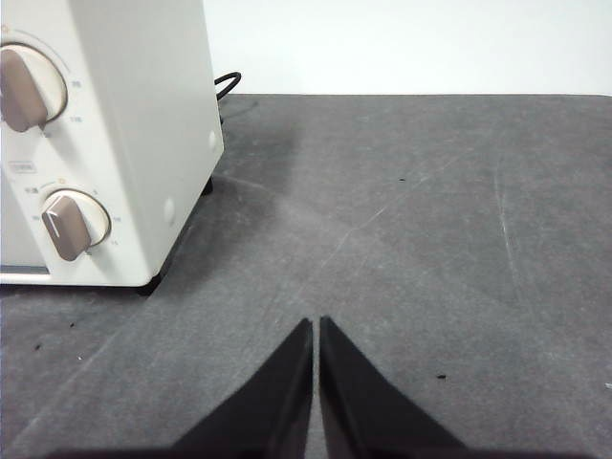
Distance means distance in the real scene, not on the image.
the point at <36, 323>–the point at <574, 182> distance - 491 mm
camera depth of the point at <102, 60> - 209 mm
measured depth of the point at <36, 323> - 287 mm
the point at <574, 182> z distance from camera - 446 mm
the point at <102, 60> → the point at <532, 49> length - 632 mm
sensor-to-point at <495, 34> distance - 631 mm
